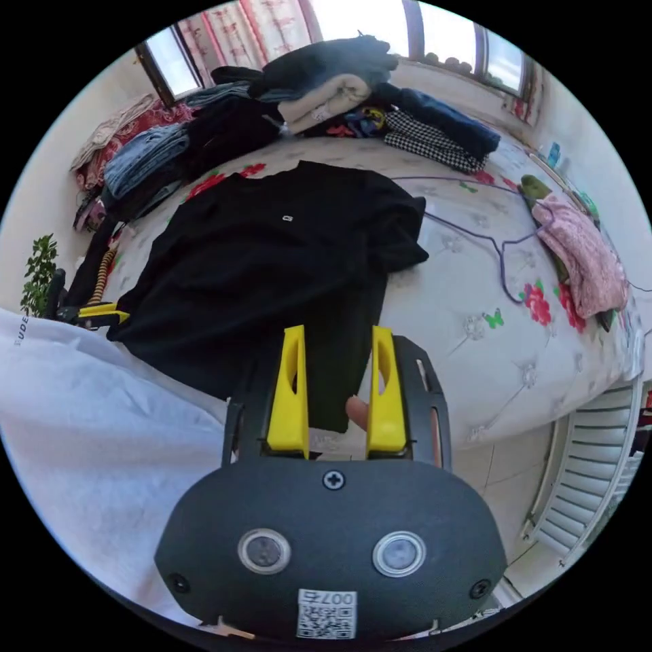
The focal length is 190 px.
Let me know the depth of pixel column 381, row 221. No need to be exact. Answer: ~221 mm
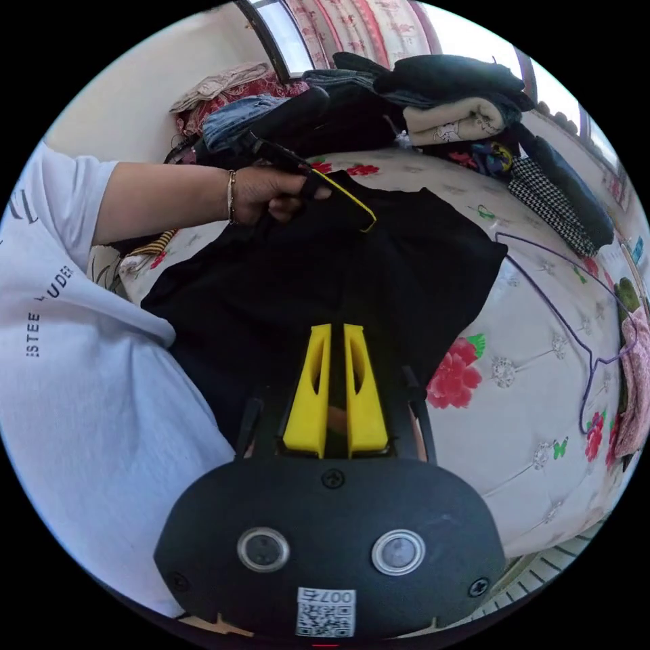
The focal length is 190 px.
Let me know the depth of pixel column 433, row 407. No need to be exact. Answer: ~161 mm
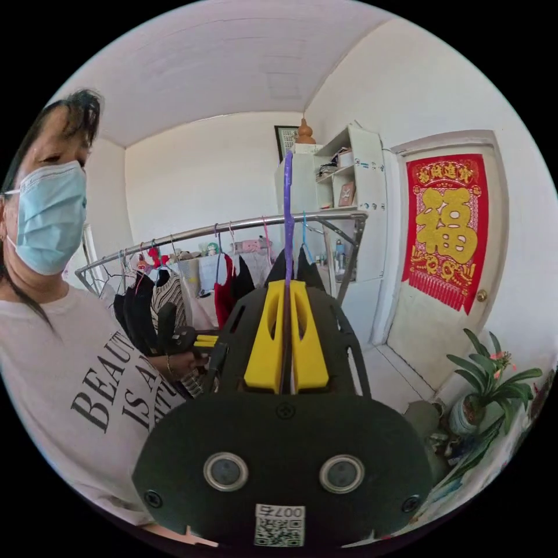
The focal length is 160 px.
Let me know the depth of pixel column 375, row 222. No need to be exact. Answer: ~913 mm
